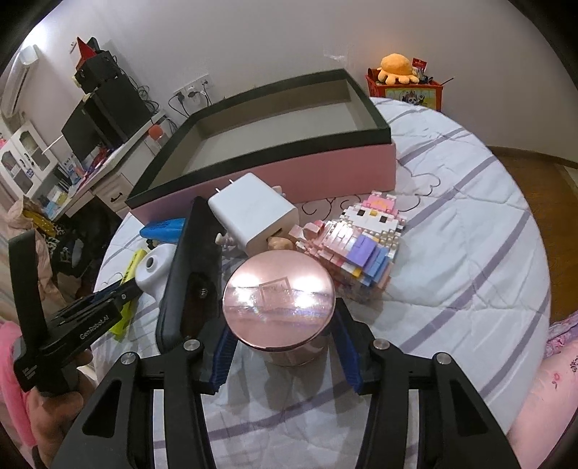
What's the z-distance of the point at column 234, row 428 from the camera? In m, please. 0.105 m
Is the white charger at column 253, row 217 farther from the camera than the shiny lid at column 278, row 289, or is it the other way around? the white charger
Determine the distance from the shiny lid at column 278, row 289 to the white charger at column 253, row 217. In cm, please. 5.2 cm
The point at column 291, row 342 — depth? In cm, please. 8.3 cm
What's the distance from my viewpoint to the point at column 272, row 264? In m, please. 0.105 m
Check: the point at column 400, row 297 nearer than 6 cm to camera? no
